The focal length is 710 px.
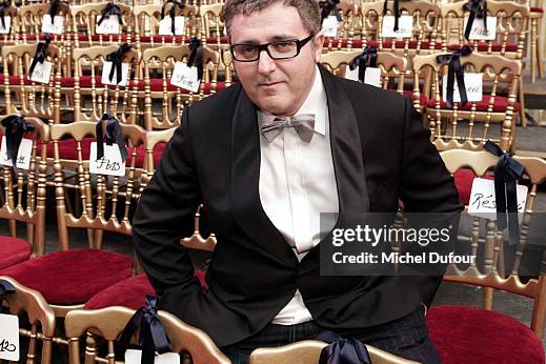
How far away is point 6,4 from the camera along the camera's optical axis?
5048 mm

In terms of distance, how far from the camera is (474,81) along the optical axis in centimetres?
275

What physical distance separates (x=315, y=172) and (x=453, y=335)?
0.52 metres

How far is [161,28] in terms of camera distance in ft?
13.8

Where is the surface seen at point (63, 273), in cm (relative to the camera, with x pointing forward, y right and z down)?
(214, -63, 28)

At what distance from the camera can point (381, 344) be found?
4.77 feet

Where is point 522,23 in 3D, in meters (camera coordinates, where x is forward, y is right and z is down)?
(3.50, 1.23, -0.78)

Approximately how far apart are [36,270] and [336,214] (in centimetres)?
112

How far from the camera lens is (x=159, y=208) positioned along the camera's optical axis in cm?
157

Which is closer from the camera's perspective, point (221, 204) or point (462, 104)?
point (221, 204)

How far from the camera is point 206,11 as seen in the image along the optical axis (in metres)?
4.22

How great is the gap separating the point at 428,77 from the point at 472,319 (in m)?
1.75

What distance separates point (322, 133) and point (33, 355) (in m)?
0.74

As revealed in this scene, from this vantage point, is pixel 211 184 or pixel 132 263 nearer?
pixel 211 184

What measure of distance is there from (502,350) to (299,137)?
646mm

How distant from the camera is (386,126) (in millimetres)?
1495

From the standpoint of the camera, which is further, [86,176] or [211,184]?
[86,176]

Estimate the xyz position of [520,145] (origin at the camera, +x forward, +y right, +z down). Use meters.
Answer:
(3.46, 1.20, -0.18)

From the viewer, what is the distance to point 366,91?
1.54 m

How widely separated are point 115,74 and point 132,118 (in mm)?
227

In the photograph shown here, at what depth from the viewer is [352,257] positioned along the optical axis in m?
1.45

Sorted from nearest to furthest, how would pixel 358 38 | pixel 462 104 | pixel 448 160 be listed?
pixel 448 160 → pixel 462 104 → pixel 358 38

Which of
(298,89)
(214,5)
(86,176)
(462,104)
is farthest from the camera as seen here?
(214,5)
